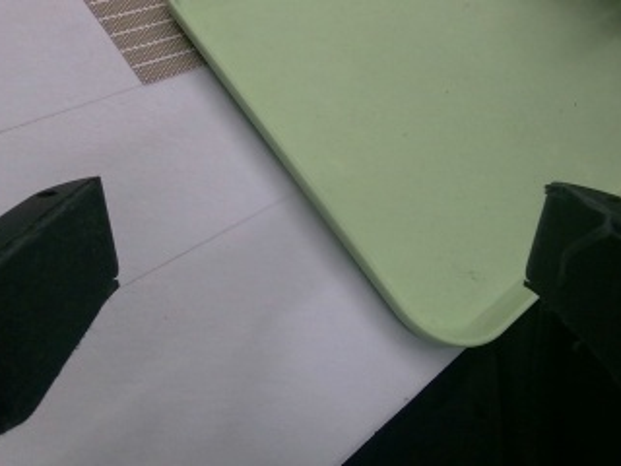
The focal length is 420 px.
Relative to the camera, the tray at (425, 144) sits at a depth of 0.245 m.
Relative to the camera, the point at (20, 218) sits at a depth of 0.068 m.
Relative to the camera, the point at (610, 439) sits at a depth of 0.197 m.
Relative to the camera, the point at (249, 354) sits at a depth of 0.172 m.
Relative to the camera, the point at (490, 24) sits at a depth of 0.313 m.
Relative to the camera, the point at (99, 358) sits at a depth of 0.156 m.
